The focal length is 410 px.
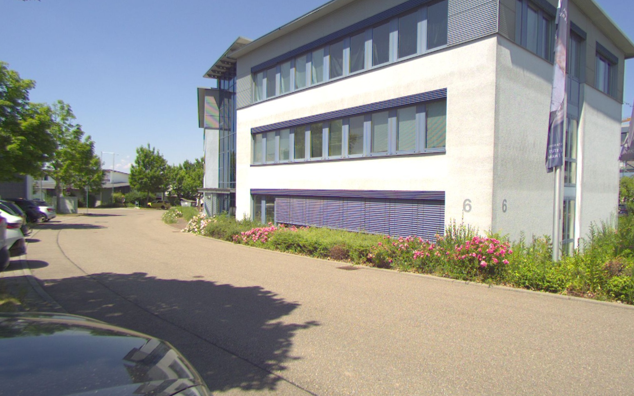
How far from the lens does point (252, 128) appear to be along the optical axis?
22.3 m

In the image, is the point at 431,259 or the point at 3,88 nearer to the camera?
the point at 431,259

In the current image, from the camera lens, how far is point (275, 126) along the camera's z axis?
20.5 metres

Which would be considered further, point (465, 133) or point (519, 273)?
point (465, 133)

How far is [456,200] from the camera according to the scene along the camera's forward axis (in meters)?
12.8

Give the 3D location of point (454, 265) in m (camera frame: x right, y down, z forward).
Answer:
(3.06, 1.43, 8.94)

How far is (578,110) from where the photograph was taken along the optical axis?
54.0ft

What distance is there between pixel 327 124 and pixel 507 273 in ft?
36.5

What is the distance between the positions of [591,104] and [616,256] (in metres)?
12.5

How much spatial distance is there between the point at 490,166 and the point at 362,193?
5.23 m

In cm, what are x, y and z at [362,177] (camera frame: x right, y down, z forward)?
(181, -79, 1586)

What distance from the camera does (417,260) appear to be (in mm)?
9544

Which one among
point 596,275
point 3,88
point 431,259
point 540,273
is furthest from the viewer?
point 3,88

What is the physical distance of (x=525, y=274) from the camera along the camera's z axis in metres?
7.73

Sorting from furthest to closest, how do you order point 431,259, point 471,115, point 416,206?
point 416,206 > point 471,115 > point 431,259

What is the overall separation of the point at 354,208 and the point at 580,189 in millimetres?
9472

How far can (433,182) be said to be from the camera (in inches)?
529

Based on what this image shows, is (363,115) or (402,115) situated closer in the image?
(402,115)

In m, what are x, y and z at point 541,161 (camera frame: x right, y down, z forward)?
(7.69, -1.19, 13.83)

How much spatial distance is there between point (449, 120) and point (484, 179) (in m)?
2.15

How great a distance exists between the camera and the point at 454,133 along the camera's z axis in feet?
42.0

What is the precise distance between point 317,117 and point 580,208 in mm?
11645

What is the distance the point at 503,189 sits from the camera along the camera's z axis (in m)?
12.2
